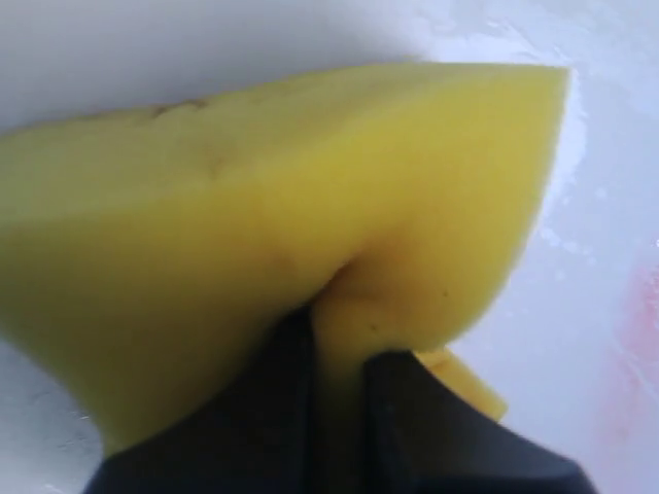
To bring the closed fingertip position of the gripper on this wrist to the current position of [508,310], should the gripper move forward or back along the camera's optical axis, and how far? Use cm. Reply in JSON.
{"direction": "forward", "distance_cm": 4.7}

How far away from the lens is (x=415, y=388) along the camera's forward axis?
0.079 metres

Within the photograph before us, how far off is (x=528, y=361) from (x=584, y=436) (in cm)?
4.7

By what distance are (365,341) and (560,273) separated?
10.1 centimetres

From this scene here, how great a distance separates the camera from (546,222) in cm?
16.0

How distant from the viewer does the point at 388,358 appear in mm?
90

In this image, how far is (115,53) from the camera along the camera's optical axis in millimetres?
117

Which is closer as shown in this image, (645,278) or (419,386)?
(419,386)

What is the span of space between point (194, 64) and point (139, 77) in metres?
0.013

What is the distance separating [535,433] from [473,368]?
0.043 meters

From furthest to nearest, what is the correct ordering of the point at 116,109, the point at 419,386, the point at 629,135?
the point at 629,135 > the point at 116,109 > the point at 419,386

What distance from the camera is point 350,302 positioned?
0.364ft

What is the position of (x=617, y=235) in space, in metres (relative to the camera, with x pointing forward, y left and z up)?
(0.170, -0.096, -0.003)

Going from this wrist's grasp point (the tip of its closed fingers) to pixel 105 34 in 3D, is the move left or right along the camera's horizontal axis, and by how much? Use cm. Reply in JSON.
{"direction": "left", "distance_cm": 5.2}

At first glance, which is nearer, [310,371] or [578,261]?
[310,371]

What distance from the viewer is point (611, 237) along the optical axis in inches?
6.67

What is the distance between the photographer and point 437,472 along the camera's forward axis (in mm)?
53

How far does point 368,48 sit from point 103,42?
0.063 meters

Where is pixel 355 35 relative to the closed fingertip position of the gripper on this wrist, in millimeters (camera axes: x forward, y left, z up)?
(8, -5, 82)

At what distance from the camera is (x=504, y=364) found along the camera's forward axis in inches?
6.87

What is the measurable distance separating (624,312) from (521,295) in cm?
4.4

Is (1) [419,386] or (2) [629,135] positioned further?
(2) [629,135]

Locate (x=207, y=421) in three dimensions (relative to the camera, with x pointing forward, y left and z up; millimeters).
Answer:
(68, 16, -26)

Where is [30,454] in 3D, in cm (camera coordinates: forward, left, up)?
(13.9, 8.1, -6.2)

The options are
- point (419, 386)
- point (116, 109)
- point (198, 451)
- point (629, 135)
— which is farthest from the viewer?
point (629, 135)

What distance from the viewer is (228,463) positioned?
0.055 meters

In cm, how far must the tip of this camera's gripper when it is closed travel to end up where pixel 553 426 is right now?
11.4
